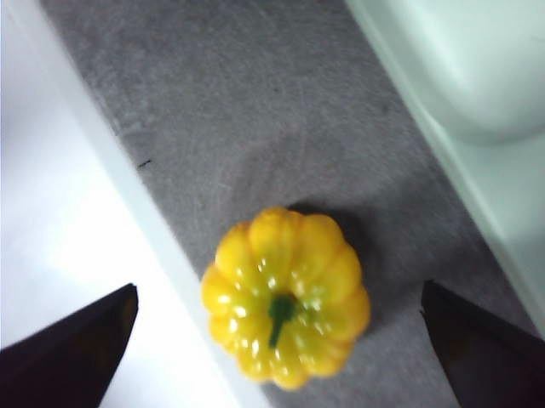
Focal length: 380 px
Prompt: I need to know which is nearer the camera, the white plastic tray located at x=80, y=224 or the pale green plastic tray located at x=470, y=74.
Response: pale green plastic tray

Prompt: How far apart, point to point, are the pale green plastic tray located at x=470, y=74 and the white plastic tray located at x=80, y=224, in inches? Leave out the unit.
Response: 8.9

